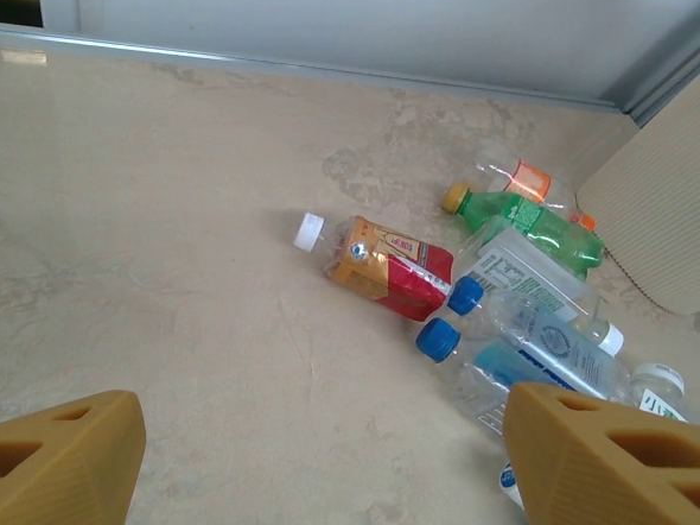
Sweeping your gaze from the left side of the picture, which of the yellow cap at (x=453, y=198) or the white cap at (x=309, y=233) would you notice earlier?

the white cap

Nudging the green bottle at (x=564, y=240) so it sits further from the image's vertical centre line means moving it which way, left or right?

right

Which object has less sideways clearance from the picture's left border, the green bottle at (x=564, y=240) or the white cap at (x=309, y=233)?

the white cap

